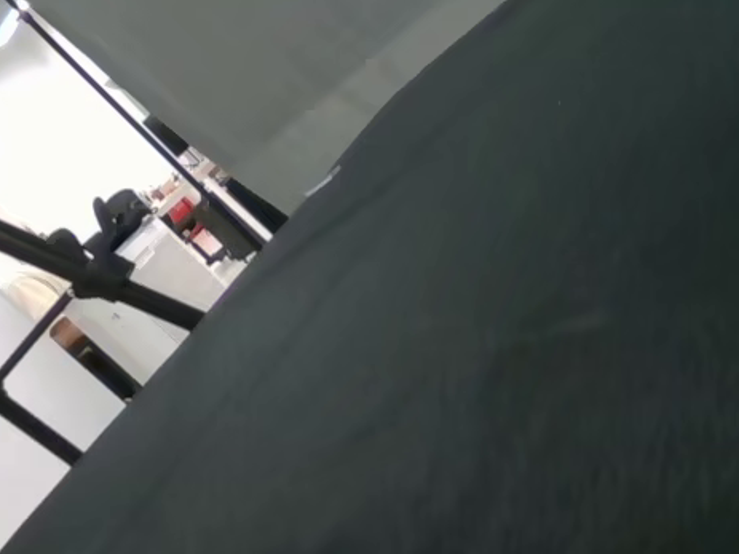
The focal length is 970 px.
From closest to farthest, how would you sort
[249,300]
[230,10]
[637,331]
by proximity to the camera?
[637,331] → [249,300] → [230,10]

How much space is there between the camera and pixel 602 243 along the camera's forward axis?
26.3 cm

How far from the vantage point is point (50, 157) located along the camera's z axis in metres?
8.157

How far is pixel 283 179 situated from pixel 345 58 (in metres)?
0.369

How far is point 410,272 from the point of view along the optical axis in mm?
391

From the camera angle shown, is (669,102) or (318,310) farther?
(318,310)

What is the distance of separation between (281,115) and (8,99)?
674.5 cm

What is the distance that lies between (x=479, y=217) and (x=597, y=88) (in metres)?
0.074

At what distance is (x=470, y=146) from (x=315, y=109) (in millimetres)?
1598

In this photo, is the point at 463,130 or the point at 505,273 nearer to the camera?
the point at 505,273

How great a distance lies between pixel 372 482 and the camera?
254 millimetres

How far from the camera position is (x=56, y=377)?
263.0cm

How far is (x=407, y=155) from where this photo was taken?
617 millimetres

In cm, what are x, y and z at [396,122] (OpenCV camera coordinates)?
(2.2, -12.4, 77.8)

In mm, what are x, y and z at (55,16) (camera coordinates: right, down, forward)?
(-693, -575, 2176)

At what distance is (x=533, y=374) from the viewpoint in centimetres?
23.1

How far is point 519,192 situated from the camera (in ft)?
1.186

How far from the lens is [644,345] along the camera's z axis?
20.3 centimetres

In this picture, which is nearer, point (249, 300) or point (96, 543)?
point (96, 543)

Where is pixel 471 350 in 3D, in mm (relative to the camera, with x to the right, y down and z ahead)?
(29, 21, 274)

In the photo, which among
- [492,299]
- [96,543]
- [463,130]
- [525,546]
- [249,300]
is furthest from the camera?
[249,300]

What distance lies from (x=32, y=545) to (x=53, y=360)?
2.233m

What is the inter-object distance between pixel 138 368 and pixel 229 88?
1.195 meters
